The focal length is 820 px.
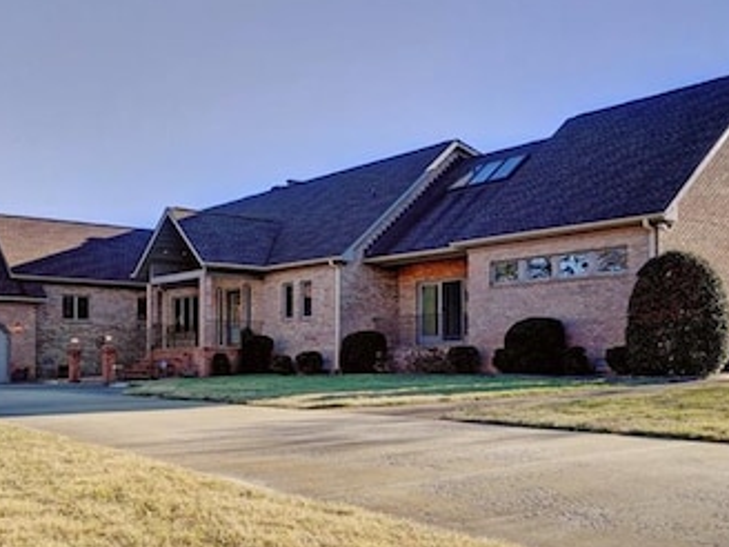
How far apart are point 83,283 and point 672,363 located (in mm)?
21350

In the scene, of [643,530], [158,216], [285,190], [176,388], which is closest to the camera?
[643,530]

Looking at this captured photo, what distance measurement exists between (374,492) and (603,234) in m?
15.3

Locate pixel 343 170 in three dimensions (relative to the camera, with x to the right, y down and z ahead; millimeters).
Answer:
(-898, -4006, 32301)

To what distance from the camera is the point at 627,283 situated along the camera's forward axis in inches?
784

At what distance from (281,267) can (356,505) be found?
2118 cm

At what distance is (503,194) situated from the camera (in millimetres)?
24559

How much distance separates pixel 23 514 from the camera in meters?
5.39

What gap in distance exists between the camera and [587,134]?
2514 centimetres

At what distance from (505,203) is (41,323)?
17.2 metres

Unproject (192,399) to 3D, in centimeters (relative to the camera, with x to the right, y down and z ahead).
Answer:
(-364, 265, 1691)

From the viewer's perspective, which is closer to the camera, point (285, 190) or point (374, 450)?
point (374, 450)

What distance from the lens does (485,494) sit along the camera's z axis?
6.65 metres

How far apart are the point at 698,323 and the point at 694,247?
9.97 ft

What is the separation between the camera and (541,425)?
36.7ft

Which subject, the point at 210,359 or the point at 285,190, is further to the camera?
the point at 285,190

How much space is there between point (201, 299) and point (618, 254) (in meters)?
13.3

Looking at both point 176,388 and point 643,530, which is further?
point 176,388

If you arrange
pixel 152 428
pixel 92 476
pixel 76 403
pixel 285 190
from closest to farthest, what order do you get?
pixel 92 476 < pixel 152 428 < pixel 76 403 < pixel 285 190

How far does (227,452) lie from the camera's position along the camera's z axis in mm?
8853

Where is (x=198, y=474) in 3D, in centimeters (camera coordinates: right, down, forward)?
(-147, 179, 709)

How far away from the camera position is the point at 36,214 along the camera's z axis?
111 ft

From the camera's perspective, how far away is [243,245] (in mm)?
28038
